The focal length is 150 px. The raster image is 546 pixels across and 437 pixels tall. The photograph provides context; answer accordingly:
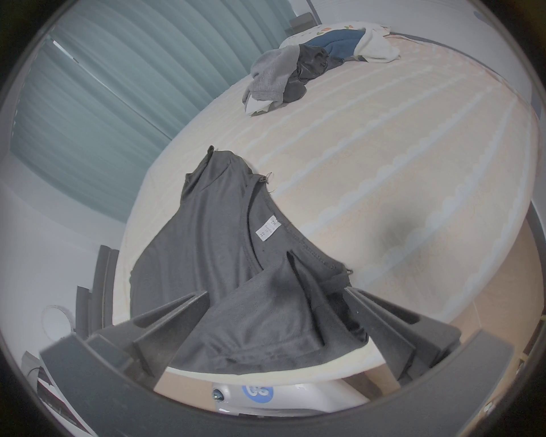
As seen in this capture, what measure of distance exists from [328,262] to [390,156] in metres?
0.153

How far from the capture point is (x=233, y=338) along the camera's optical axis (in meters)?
0.128

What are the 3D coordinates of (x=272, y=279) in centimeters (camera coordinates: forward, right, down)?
(14.6, -0.1, 6.2)

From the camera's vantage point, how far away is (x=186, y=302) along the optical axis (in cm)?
6.8

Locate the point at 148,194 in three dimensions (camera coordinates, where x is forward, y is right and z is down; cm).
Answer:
(68.5, -71.4, -13.8)

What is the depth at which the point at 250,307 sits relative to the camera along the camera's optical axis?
139mm

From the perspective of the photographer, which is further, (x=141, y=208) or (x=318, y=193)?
(x=141, y=208)

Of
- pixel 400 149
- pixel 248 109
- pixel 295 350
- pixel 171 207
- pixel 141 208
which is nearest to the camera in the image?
pixel 295 350

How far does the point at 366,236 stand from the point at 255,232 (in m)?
0.133

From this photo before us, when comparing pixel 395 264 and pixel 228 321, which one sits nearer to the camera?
pixel 395 264

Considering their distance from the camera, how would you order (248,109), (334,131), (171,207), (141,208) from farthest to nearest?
(141,208)
(171,207)
(248,109)
(334,131)

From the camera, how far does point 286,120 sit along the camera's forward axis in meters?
0.273

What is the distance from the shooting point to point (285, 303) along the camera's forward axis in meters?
0.130

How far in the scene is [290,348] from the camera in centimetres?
10.7

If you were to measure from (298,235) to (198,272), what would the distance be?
6.59 inches

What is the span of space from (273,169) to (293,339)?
225mm

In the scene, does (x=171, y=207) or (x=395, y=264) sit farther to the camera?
(x=171, y=207)

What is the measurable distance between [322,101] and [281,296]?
353 millimetres

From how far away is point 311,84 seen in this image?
304mm

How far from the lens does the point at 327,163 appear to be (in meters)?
0.187

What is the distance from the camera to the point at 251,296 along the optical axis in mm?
146

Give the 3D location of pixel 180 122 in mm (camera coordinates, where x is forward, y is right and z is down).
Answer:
(1154, -919, -956)

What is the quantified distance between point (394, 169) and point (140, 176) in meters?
2.268
